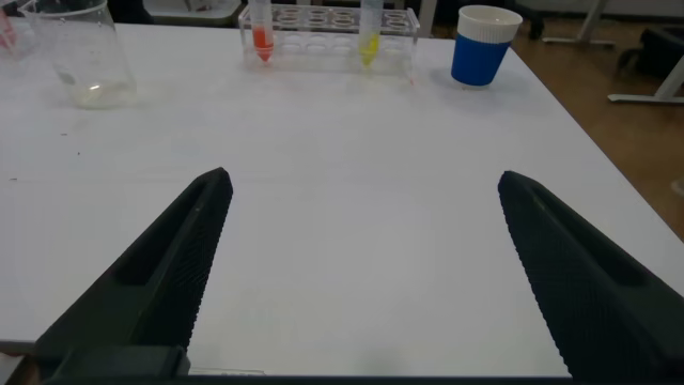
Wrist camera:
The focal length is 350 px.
the point at column 242, row 289 distance to camera - 25 cm.
the point at column 452, row 66 depth beyond the point at column 371, row 129 - 10 cm.
3D distance between the point at column 446, row 135 and the point at column 371, row 129 - 9 cm.
the point at column 452, row 66 distance from the point at column 242, row 289 - 43 cm.
nearest to cam (the point at column 215, row 44|the point at column 267, row 255) - The point at column 267, row 255.
viewer distance to the point at column 446, row 135 - 40 cm.
